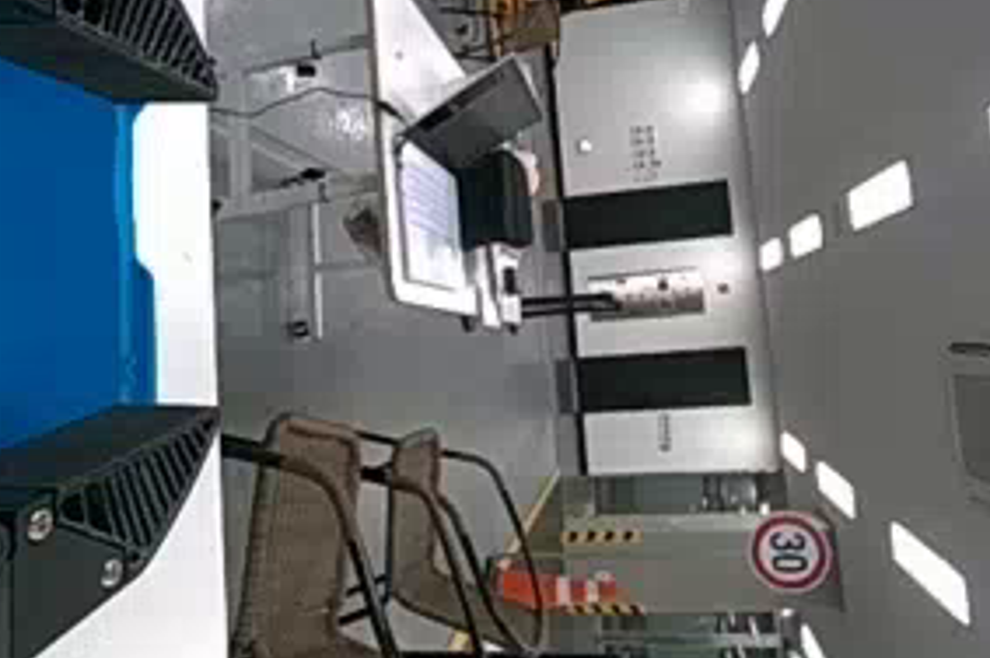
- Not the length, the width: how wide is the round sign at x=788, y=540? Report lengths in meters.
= 0.456
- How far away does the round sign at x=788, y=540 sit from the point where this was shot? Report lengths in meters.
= 4.475
